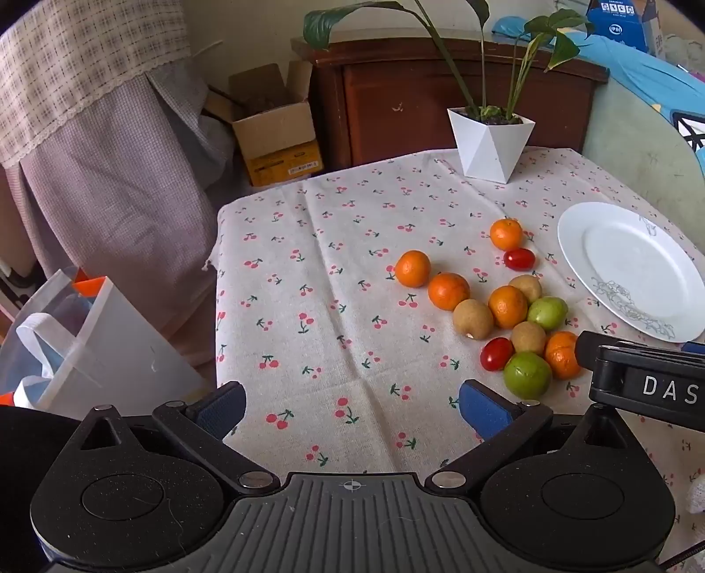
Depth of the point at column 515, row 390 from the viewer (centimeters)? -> 18.4 centimeters
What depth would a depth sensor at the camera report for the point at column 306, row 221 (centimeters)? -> 33.9 centimeters
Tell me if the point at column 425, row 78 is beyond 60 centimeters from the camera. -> No
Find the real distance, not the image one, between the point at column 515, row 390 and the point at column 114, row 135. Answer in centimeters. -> 51.1 centimeters
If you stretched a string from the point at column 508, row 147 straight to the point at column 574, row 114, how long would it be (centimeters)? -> 24.5 centimeters
